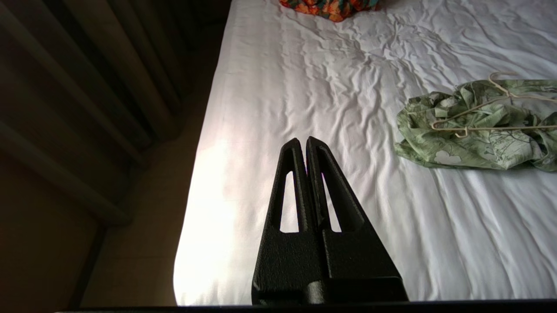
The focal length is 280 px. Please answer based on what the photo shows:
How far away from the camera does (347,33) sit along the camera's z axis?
3.047ft

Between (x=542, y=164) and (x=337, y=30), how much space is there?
68.2 centimetres

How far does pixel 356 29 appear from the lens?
0.935 meters

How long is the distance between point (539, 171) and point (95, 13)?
124.4 cm

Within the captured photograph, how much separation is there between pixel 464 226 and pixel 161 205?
1.248m

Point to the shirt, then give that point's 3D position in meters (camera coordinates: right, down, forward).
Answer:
(479, 135), at (0.433, -0.054, 0.596)

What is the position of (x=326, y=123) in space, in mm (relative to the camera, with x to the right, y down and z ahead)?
(123, -93, 710)

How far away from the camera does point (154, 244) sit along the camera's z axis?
1.336m

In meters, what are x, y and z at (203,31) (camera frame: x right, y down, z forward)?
(-0.568, -0.982, 2.114)

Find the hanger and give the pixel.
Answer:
(509, 94)

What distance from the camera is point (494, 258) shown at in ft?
1.582

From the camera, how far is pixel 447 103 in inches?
25.64

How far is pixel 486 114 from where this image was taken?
0.598 m

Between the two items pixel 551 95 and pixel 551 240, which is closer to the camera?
pixel 551 240

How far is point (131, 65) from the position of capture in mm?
1066

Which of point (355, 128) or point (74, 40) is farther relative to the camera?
point (74, 40)

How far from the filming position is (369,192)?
1.924 feet

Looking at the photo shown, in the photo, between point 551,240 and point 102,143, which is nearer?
point 551,240

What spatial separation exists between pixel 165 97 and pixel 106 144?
53.2 cm
